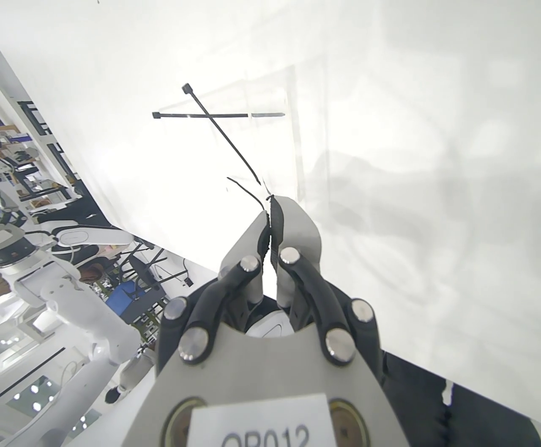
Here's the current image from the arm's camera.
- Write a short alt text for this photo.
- A robot gripper reaches over a white surface with thin black cable ties on it.
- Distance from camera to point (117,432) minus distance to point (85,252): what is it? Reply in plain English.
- Estimated -1695 mm.
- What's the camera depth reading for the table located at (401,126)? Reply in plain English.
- It's roughly 105 mm from the lens.
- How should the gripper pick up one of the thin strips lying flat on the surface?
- Pinch it gently with the fingertips
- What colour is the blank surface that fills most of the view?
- White
